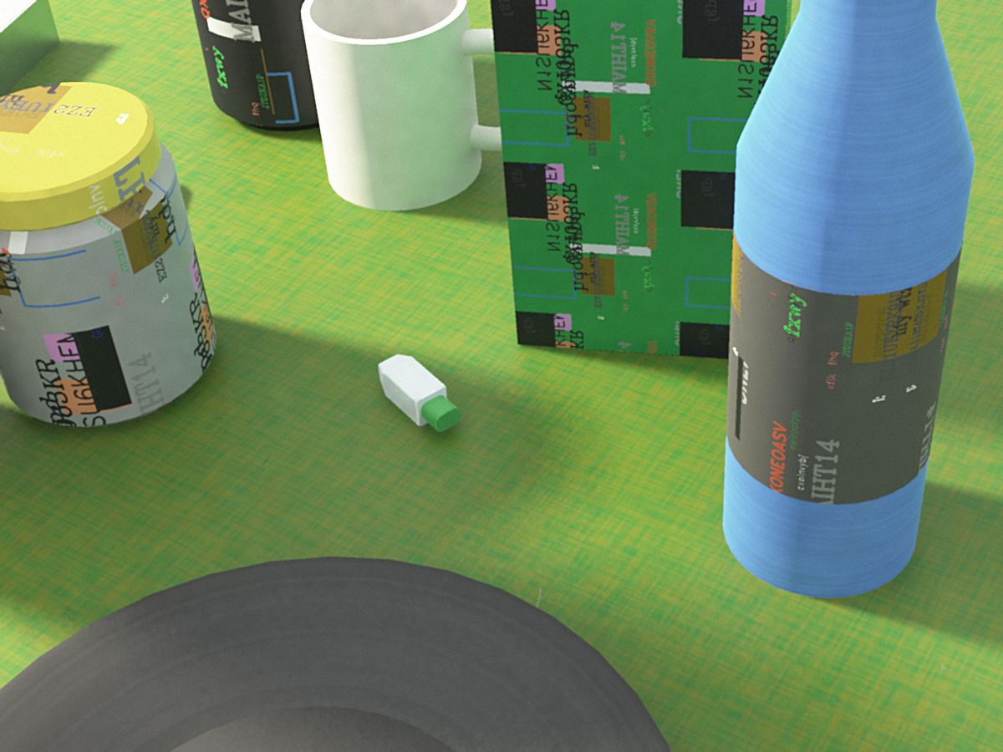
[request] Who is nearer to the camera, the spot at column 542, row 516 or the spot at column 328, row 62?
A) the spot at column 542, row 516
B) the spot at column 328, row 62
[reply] A)
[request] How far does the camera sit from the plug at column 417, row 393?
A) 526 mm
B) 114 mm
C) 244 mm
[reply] A)
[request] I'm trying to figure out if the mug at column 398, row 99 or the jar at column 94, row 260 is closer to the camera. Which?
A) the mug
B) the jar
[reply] B)
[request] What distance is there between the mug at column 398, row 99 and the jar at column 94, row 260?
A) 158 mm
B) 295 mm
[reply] A)
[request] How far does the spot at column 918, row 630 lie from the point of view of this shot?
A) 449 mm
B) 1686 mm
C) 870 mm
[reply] A)
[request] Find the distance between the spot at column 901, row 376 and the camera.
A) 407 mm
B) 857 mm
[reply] A)
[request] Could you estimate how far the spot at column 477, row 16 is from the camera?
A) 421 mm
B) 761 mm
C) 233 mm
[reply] B)
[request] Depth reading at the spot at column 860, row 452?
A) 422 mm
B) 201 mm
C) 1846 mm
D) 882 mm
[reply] A)
